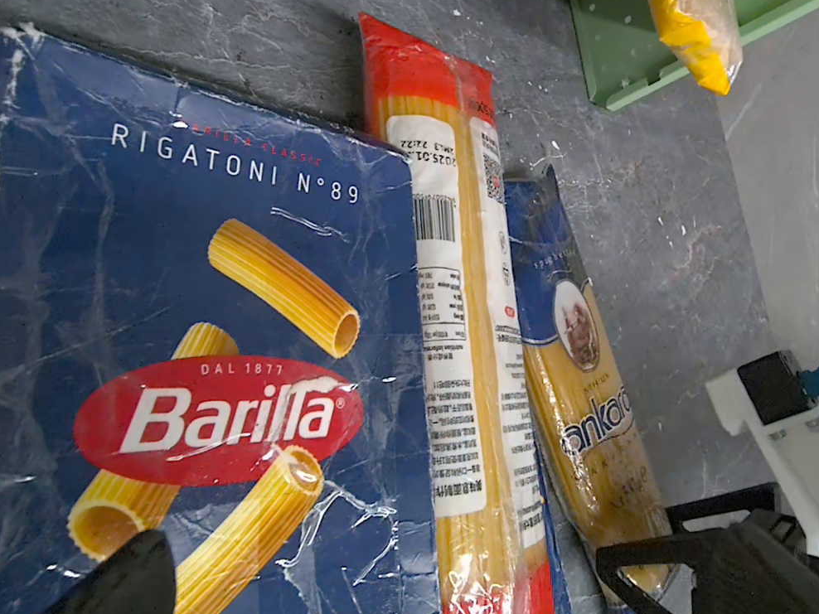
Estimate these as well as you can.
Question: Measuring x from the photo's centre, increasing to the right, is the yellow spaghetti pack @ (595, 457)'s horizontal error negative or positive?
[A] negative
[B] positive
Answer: [B] positive

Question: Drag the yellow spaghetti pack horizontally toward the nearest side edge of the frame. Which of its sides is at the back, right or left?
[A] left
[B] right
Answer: [A] left

